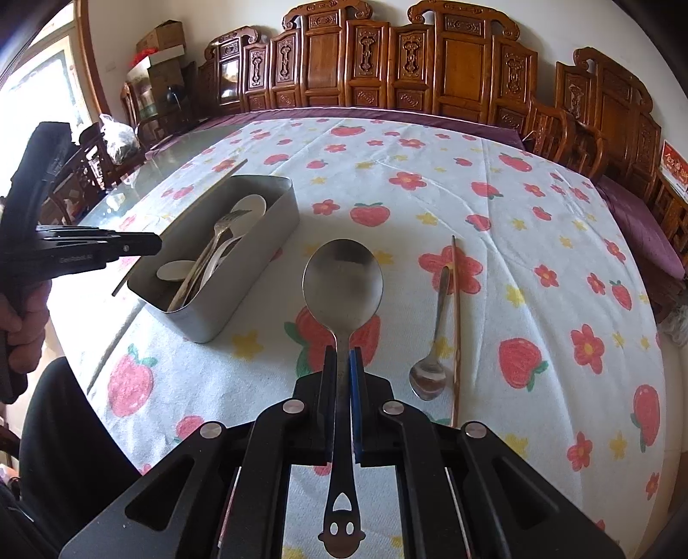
Operator: distance from camera to pixel (434,429)? Round it.
Robot: approximately 3 inches
Operator: Say the depth of pixel (249,366). Round it.
Robot: approximately 8 inches
Operator: Judging from the image, how far is pixel (311,282) from pixel (434,429)? Round it.
Robot: approximately 4 inches
Operator: Can you tell how far pixel (311,282) is from the camera? Round it.
Robot: approximately 5 inches
Operator: Please compare pixel (438,413) and pixel (252,378) and say which is nearer to the camera.
Robot: pixel (438,413)
Operator: what depth is pixel (328,94) at
Round it.
Robot: approximately 44 inches
